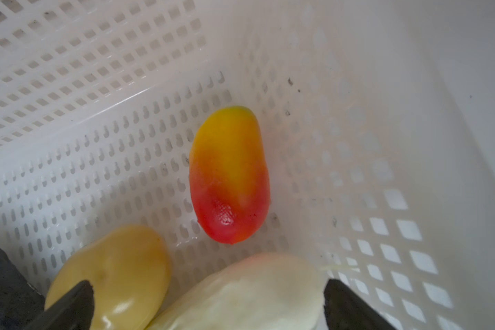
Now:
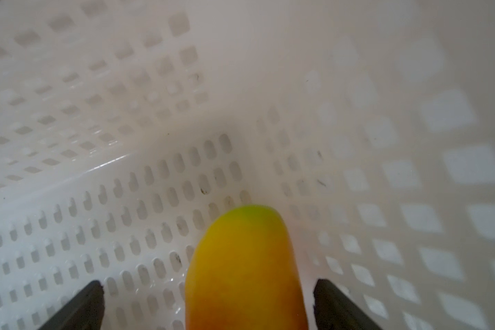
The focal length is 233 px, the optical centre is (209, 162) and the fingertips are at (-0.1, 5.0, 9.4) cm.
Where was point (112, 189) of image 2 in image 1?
[142, 113]
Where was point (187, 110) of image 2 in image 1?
[192, 51]
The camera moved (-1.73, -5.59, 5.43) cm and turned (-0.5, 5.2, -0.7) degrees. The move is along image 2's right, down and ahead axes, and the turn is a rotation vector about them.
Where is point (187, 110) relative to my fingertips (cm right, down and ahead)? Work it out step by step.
Same point in image 1: (192, 51)
Lens distortion: small, but non-square pixels can throw off triangulation
Estimated depth ≈ 12.3 cm
Right of the camera ≈ -1.2 cm
Down from the camera ≈ -2.5 cm
From the fingertips = (right, down, depth) - fingertips = (-1.2, -2.5, 12.3) - (-0.1, 5.0, 9.4) = (-1.1, -7.5, 2.9) cm
Would closing now pinch that exact spot? no
